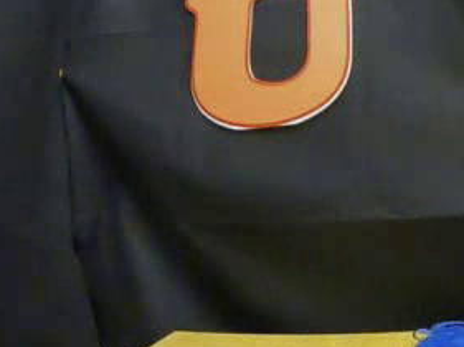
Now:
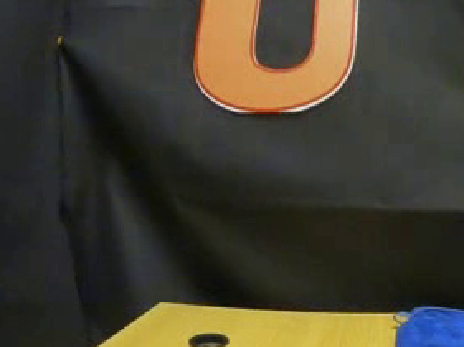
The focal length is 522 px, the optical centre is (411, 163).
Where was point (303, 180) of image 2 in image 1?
[310, 194]
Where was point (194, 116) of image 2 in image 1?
[195, 138]
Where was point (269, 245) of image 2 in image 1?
[283, 264]
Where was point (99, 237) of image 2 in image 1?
[115, 266]
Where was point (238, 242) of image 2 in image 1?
[251, 263]
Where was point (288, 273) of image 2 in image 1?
[305, 293]
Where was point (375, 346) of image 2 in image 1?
out of view
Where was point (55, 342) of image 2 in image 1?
out of view
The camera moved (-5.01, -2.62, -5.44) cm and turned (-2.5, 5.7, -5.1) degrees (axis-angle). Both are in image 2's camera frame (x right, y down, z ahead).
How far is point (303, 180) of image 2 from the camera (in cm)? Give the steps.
In image 1: (310, 194)
Lens distortion: too large to triangulate
Depth by eye: about 71.6 cm
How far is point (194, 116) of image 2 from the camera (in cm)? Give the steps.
In image 1: (195, 138)
Lens distortion: too large to triangulate
Depth by eye: about 72.8 cm
